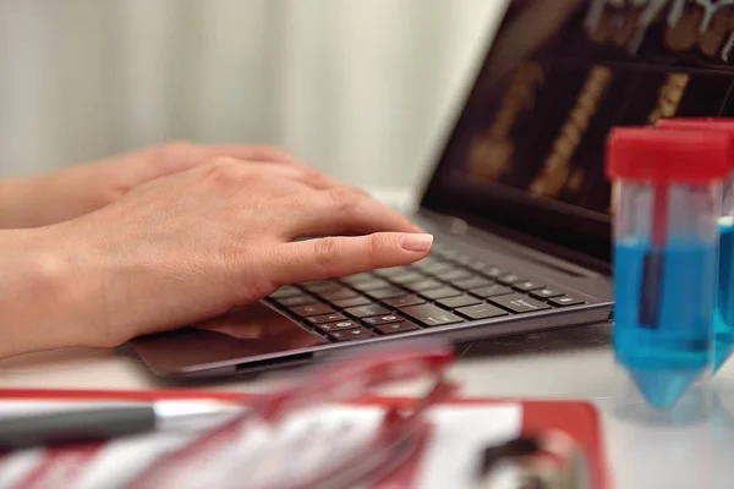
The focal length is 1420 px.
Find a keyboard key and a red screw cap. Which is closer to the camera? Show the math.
Keyboard key: pixel (519, 303), depth ≈ 53.8 cm
Red screw cap: pixel (668, 155), depth ≈ 42.8 cm
Depths: 42.8 < 53.8
Answer: red screw cap
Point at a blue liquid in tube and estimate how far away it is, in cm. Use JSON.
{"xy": [675, 320], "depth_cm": 44.4}
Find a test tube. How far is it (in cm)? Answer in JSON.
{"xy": [664, 257], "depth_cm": 44.2}
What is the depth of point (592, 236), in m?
0.643
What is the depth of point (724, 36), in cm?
60.3
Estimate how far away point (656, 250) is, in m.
0.442
